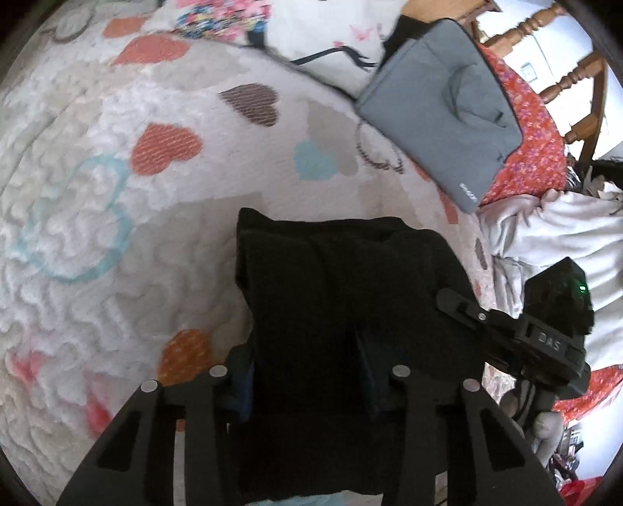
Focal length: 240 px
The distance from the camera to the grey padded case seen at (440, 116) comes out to 321 mm.
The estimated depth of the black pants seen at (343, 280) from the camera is 140 mm.
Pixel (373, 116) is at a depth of 321 mm.
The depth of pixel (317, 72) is 273 mm.
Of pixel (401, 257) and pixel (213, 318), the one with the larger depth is pixel (401, 257).
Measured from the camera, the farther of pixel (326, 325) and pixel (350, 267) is pixel (350, 267).
